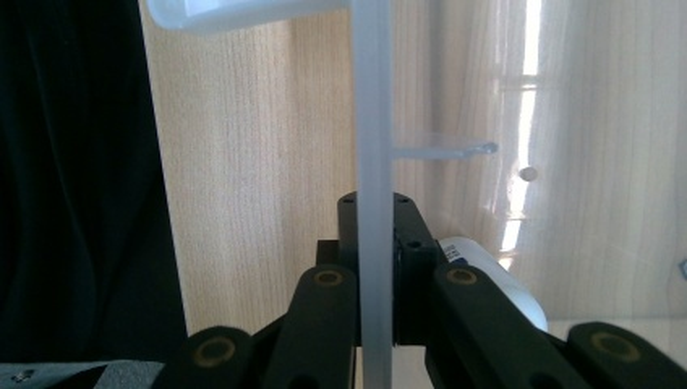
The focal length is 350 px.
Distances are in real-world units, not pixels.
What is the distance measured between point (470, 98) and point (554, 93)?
3.4 centimetres

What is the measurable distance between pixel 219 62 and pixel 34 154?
99mm

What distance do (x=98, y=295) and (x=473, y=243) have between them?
22.1 cm

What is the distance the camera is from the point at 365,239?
0.204 feet

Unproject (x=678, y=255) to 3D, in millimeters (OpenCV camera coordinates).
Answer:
(151, 27, 157)

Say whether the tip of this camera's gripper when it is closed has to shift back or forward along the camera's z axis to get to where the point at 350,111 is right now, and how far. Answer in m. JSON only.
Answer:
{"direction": "forward", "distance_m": 0.034}

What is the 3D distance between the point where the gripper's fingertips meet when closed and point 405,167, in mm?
46

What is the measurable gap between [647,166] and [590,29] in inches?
2.46

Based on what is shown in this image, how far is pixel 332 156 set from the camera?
0.493 ft

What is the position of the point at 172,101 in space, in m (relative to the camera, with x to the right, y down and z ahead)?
(-0.071, -0.039, 0.146)

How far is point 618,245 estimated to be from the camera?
0.156 meters

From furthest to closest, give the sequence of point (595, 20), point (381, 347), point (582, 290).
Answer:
point (582, 290) → point (595, 20) → point (381, 347)

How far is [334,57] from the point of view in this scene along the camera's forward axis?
0.142 m

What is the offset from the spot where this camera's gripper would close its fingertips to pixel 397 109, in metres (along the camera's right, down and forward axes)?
(0.014, -0.044, 0.032)

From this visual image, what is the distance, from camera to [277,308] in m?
0.166

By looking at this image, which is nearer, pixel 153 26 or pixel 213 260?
pixel 153 26

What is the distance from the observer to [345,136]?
0.486ft

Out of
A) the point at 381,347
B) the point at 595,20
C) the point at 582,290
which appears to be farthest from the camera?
the point at 582,290

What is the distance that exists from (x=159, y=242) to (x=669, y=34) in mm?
277

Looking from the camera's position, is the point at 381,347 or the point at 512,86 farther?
the point at 512,86

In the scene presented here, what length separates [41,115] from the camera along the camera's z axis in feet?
0.519

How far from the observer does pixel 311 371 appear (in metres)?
0.049

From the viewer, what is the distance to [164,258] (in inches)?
9.14

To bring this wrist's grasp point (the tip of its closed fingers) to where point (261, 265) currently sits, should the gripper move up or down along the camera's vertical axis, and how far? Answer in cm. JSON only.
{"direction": "down", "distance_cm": 2.4}

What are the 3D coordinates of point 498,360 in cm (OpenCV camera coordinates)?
(2.2, 2.3, 4.9)

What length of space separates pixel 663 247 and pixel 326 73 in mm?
167
